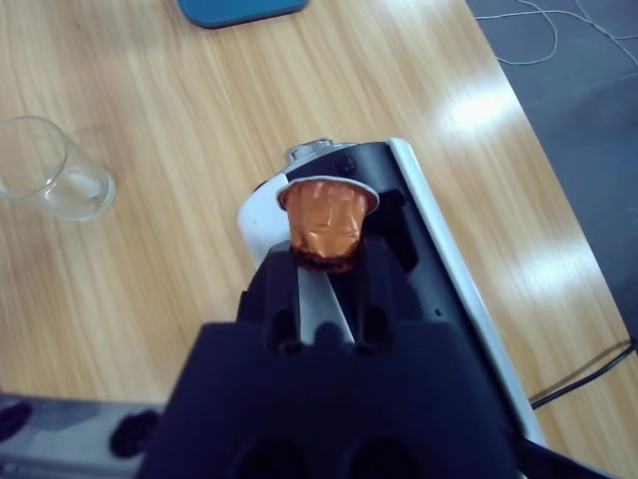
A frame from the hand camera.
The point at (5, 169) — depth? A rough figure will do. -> 29 cm
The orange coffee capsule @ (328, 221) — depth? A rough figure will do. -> 10 cm
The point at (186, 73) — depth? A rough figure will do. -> 34 cm
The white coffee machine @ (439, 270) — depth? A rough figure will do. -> 12 cm
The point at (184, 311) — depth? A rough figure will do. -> 31 cm
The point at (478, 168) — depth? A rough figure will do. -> 39 cm
